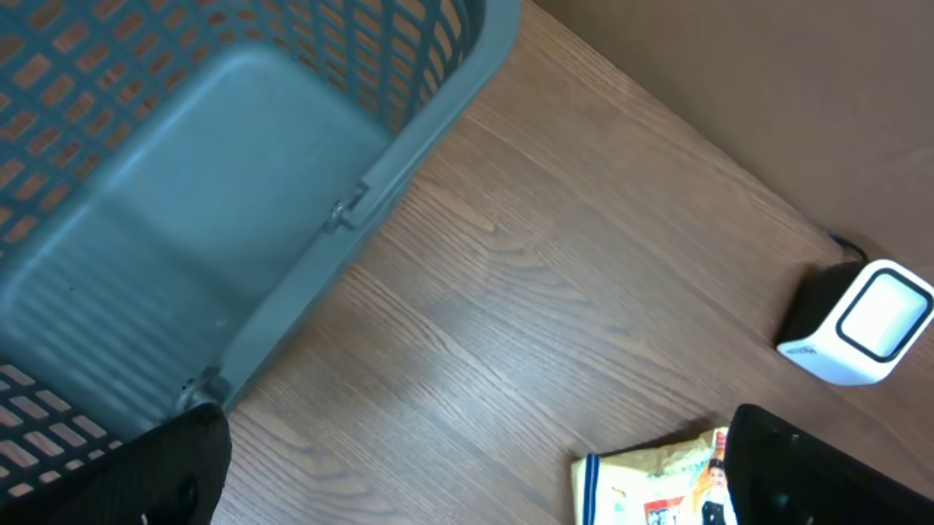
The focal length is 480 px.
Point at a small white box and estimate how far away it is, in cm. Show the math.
Location: (861, 315)
Edges: (818, 376), (894, 262)
Apparent size = √((894 − 818)² + (376 − 262)²) = 137 px
Physical size ≈ 14.1 cm
Distance from the camera = focal length × physical size / apparent size = 480 × 14.1 / 137 = 49.4 cm
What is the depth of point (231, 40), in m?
0.453
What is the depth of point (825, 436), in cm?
52.9
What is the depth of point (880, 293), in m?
0.473
